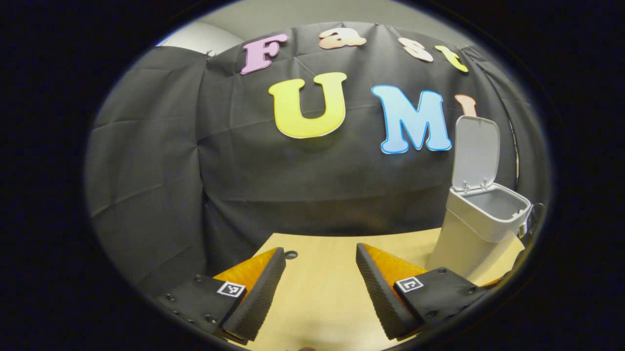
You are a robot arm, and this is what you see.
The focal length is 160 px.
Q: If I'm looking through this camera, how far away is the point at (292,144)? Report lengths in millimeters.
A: It's 626 millimeters away.
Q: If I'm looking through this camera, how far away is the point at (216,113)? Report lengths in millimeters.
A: It's 665 millimeters away.
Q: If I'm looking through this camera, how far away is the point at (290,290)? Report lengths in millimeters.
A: It's 359 millimeters away.
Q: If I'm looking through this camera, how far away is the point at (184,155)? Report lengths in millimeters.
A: It's 619 millimeters away.
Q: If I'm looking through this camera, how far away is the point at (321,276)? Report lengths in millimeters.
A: It's 415 millimeters away.
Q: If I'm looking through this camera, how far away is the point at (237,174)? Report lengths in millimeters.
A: It's 715 millimeters away.
